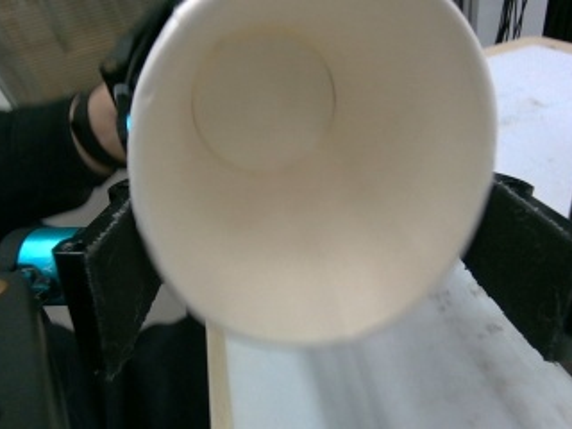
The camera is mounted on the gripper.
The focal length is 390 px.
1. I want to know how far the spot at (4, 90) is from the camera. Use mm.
Around 2007 mm.
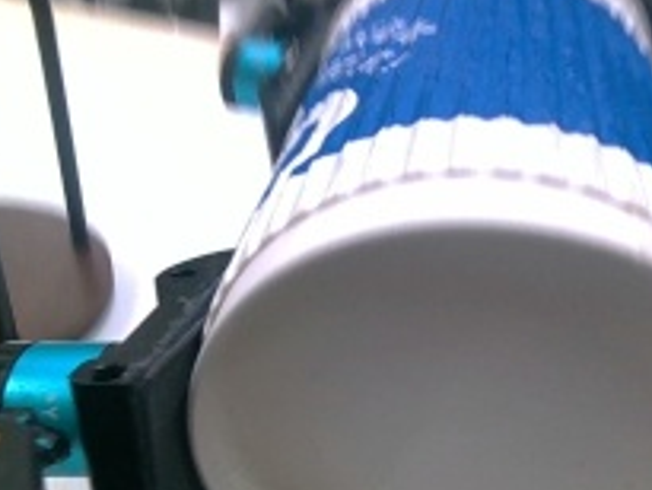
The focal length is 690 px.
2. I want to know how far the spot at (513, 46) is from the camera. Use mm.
Around 86 mm.
